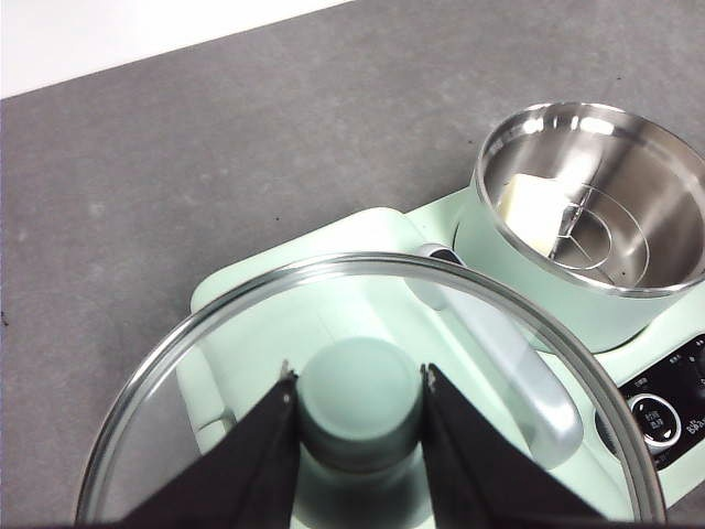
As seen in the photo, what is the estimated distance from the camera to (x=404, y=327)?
12.37 inches

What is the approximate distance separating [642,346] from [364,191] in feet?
0.881

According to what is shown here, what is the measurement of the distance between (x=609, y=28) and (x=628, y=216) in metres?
0.415

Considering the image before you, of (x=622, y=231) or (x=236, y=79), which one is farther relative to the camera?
(x=236, y=79)

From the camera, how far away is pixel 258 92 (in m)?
0.560

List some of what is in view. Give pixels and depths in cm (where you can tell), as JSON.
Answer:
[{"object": "smooth bun", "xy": [532, 209], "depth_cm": 33.8}, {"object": "small steamer", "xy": [602, 292], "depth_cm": 27.6}, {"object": "glass lid", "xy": [198, 364]}]

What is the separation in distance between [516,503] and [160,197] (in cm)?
46.3

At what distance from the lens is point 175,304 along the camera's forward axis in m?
0.411

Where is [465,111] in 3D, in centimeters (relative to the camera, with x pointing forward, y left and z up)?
(55.5, -11.6, 17.0)

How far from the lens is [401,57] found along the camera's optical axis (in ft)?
1.978

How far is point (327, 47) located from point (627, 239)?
16.32 inches

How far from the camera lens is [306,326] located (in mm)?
313

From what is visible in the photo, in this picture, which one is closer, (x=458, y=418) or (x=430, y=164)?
(x=458, y=418)

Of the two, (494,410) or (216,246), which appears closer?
(494,410)

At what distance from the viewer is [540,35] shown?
638mm

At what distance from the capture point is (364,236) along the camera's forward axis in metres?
0.351

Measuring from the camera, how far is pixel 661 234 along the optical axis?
353mm

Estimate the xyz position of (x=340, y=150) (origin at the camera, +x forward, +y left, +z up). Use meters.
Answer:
(0.515, 0.020, 0.118)
